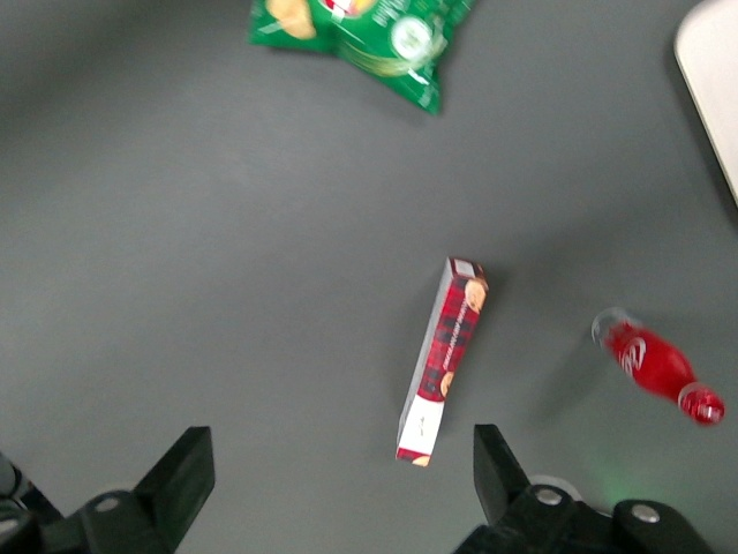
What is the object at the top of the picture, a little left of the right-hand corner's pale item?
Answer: A green snack bag
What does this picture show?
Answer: It shows a grey surface with a green snack bag, a red and white cookie box, a small red bottle and the corner of a pale object, with black gripper parts along the bottom edge.
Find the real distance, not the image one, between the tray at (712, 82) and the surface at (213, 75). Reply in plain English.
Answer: A straight line from the tray at (712, 82) to the surface at (213, 75) would be 53.7 centimetres long.
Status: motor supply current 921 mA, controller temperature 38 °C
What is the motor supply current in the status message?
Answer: The motor supply current is 921 mA.
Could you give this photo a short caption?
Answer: Snack packaging and a small red bottle lie on a grey surface in front of black gripper jaws.
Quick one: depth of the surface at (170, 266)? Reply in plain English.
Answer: The surface at (170, 266) sits 57.6 centimetres from the camera.
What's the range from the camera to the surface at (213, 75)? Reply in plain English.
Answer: Measured from the camera, the surface at (213, 75) is 50.6 centimetres away.
